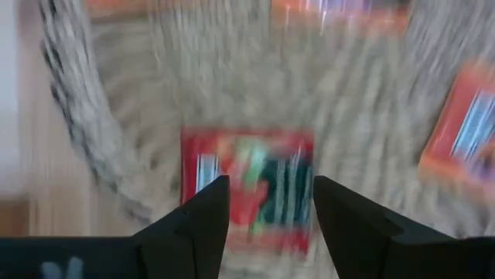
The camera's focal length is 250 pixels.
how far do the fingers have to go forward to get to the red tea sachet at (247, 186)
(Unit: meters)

Around 0.026 m to go.

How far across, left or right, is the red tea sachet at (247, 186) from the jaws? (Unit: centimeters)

It comes to 1.2 cm to the left.

